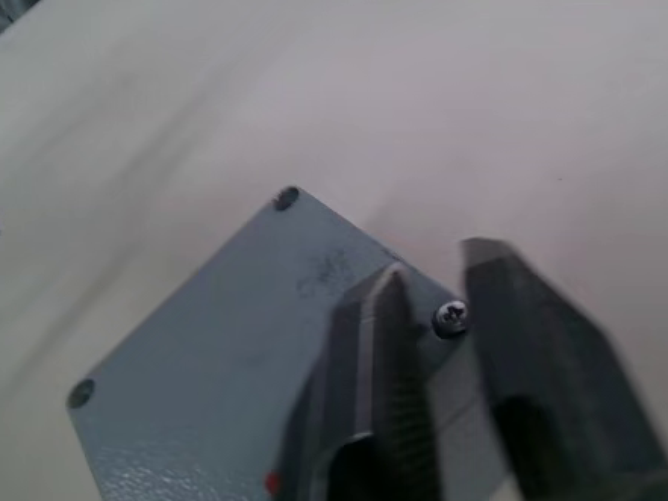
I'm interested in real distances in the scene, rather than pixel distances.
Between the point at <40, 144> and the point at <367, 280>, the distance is 32.6 cm.
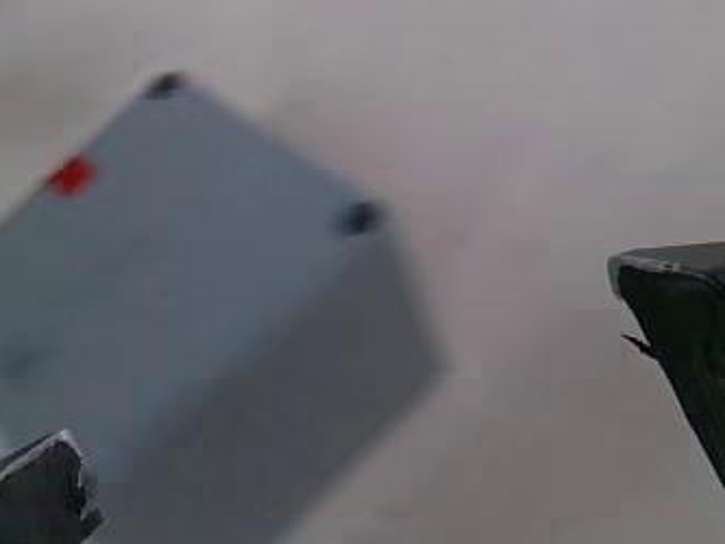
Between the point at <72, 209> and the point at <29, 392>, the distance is 3.7 cm.
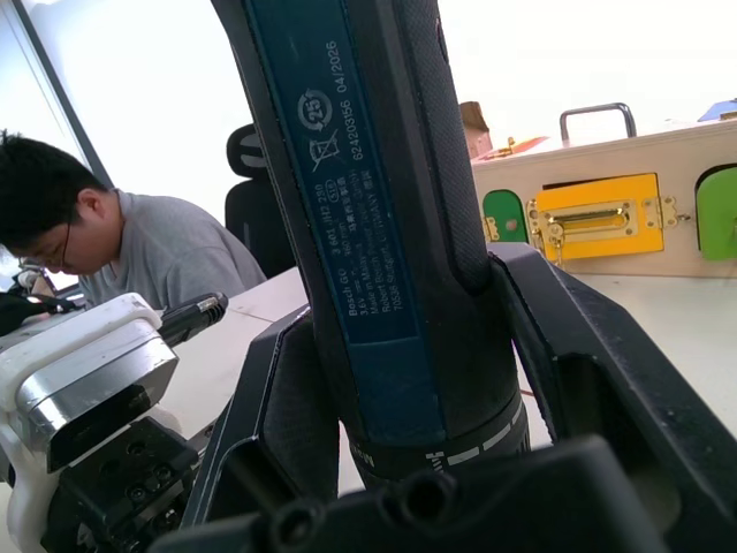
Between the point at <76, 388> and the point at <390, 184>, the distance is 11.0 cm.
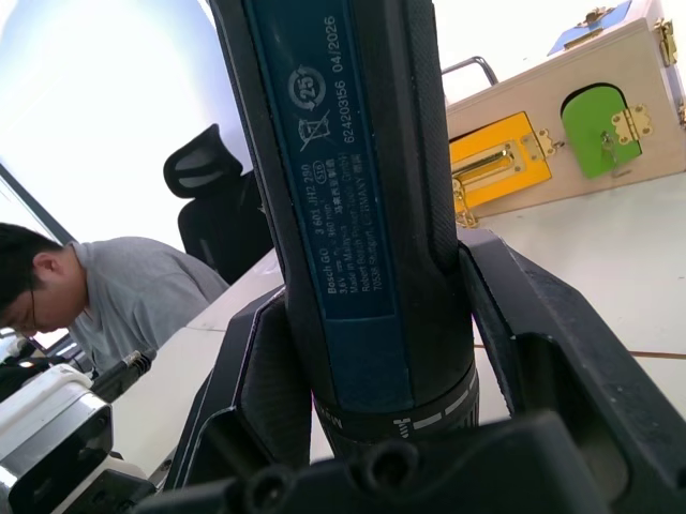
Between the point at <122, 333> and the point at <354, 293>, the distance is 103.3 cm.
